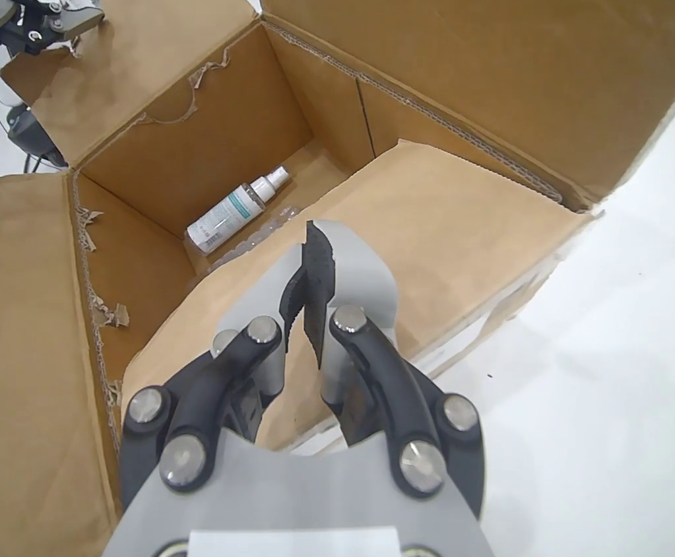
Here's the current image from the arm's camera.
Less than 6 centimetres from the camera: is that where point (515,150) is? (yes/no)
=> No
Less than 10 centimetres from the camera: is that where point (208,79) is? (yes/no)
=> No
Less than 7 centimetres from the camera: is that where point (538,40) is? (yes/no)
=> No
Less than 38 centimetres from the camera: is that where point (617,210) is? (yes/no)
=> Yes
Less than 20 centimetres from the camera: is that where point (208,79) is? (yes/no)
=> No
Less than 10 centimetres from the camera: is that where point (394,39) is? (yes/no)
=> No
